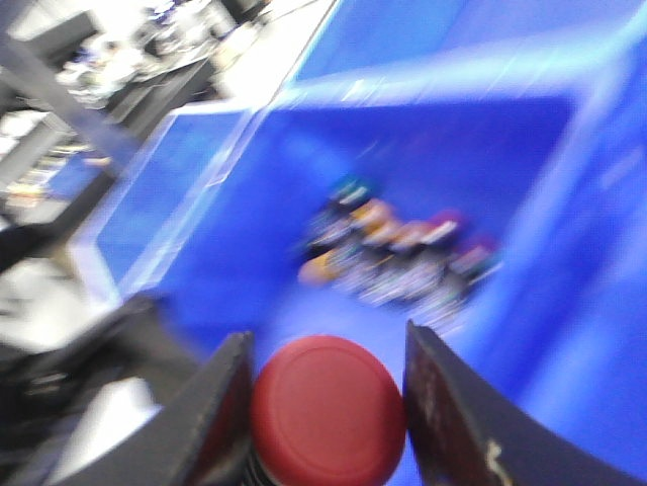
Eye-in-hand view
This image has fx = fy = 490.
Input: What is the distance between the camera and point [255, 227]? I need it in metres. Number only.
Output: 0.569
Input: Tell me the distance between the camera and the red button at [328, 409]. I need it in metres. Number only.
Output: 0.105
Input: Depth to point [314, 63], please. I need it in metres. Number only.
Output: 0.529
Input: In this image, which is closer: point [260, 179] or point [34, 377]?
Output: point [34, 377]
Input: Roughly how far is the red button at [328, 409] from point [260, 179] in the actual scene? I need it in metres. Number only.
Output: 0.478
